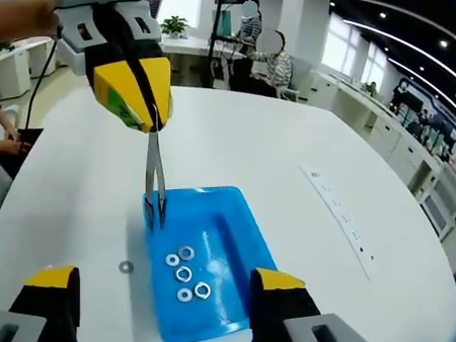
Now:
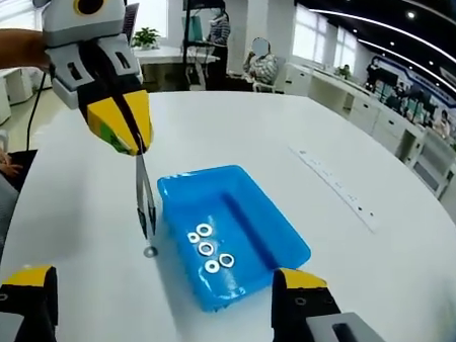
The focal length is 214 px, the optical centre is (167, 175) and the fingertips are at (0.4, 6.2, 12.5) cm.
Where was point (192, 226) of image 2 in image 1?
[174, 246]
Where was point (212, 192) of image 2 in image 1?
[204, 212]
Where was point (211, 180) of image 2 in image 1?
[205, 199]
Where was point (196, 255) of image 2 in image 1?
[171, 280]
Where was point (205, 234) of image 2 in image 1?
[186, 257]
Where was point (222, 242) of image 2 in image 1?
[202, 269]
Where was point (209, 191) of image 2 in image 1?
[201, 211]
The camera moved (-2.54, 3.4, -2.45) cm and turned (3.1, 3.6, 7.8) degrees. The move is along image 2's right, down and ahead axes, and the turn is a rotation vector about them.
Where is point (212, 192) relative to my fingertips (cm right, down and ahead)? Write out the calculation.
Same point in image 1: (204, 212)
Lens distortion: small
With the camera's turn undone = (204, 212) rotated by (-3.1, -3.6, -7.8) degrees = (196, 219)
Shift in y = 219 - 192 = 27 px
Pixels from centre = 219 - 175 = 44 px
Depth = (focal length * move down - pixels from centre * move ahead) / shift = (214 * 3.4 - 44 * (-2.45)) / 27 = (727.6 - (-107.8)) / 27 = 835.4 / 27 = 30.9 cm
Right of the camera = (x - centre x) * depth / focal length = (212 - 167) * 30.9 / 214 = 6.5 cm
Down from the camera = (y - centre y) * depth / focal length = (192 - 175) * 30.9 / 214 = 2.5 cm
From the fingertips = (right, down, depth) - fingertips = (6.5, 2.5, 30.9) - (0.4, 6.2, 12.5) = (6.1, -3.7, 18.4) cm
If I closed now, would that point be between the fingertips? no
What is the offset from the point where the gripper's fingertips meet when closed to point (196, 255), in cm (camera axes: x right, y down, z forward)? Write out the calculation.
Same point in image 1: (171, 280)
Lens distortion: too large to triangulate
Estimated depth: about 18.4 cm
Right of the camera: about 2.6 cm
Down from the camera: about 7.3 cm
From the fingertips = (right, down, depth) - fingertips = (2.6, 7.3, 18.4) - (0.4, 6.2, 12.5) = (2.2, 1.1, 5.9) cm
If I closed now, would that point be between the fingertips? no
